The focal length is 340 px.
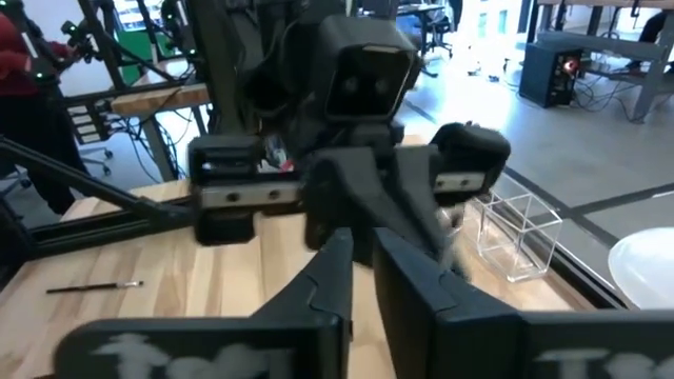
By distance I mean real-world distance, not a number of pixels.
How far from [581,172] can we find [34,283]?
2.504 m

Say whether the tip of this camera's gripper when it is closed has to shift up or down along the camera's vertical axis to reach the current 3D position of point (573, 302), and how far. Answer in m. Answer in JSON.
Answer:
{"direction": "down", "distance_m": 0.109}

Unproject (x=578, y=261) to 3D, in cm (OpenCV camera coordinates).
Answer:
(28.7, 8.8, 40.0)

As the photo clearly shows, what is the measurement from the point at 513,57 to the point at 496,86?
1.975 ft

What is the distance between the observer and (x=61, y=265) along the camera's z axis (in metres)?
0.524

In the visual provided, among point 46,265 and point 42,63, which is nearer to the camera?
point 46,265

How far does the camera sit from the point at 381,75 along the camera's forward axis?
0.186 metres

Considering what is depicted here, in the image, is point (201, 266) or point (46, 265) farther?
point (46, 265)

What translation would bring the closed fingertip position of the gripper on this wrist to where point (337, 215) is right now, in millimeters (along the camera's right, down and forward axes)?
(-9, -5, 60)

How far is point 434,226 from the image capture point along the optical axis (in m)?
0.150

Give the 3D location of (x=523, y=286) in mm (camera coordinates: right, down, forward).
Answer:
(221, 117, 399)

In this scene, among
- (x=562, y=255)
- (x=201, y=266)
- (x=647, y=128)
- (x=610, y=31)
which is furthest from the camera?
(x=610, y=31)

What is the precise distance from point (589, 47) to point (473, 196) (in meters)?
3.343

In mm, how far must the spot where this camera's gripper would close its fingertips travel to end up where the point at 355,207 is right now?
50

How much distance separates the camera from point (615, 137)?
2.379m

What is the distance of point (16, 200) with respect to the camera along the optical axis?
2439mm

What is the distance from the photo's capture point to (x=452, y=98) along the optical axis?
3413mm

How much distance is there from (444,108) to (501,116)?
489mm

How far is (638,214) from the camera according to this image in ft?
5.539

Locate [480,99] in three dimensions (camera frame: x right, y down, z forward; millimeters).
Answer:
(1416, -851, 3327)

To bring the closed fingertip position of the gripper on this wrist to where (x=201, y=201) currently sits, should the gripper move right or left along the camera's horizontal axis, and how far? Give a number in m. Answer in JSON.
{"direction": "left", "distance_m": 0.077}

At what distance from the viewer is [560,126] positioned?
8.619 feet

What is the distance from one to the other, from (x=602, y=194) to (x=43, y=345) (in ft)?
7.612

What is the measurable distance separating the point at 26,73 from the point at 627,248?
1.874 m

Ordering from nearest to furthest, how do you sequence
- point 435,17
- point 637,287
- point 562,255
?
point 637,287, point 562,255, point 435,17

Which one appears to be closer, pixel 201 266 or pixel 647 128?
pixel 201 266

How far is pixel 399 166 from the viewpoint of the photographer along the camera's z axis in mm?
177
